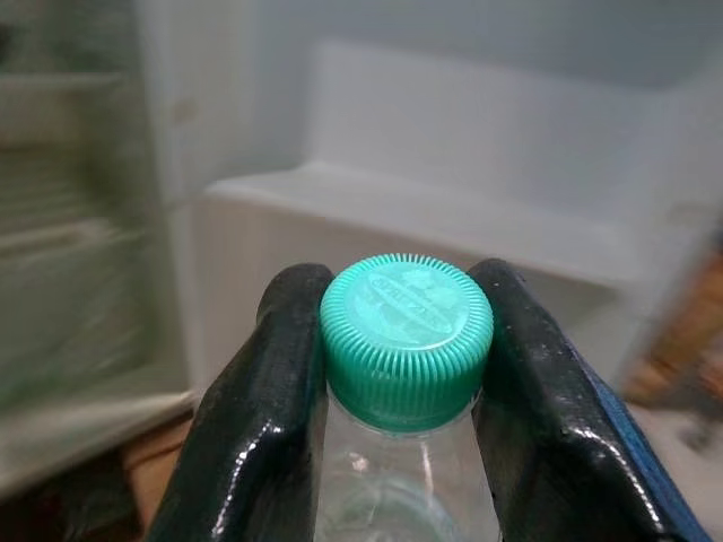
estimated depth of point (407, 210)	307 millimetres
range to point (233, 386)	62 millimetres
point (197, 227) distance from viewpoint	337 millimetres
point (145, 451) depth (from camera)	607 millimetres
